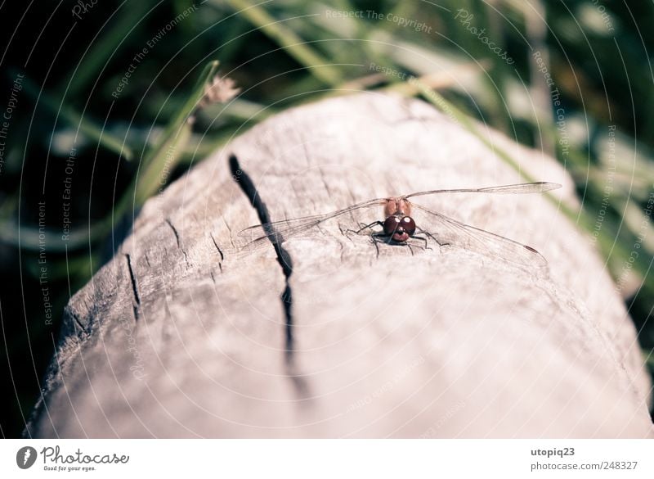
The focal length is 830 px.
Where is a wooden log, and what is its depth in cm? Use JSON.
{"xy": [349, 300], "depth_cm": 13.0}
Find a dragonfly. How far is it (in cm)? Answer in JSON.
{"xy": [413, 228], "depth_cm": 14.3}
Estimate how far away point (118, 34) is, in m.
0.193
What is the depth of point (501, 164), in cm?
17.3
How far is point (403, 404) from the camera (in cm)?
12.3
